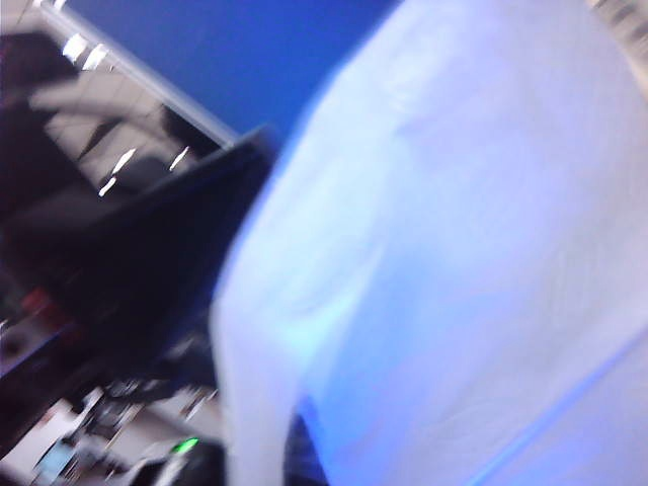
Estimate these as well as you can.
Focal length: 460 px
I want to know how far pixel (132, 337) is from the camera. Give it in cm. ~14.6 cm
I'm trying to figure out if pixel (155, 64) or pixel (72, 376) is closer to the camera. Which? Pixel (72, 376)
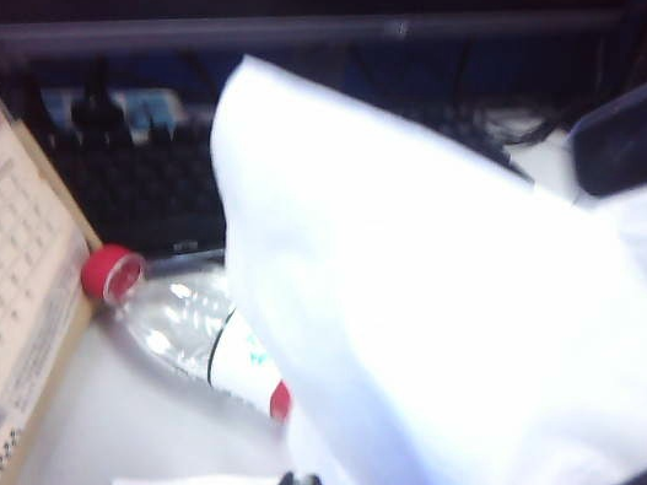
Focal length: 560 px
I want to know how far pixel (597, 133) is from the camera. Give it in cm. ~14.5 cm
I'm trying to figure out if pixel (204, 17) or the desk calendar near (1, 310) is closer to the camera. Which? The desk calendar near (1, 310)
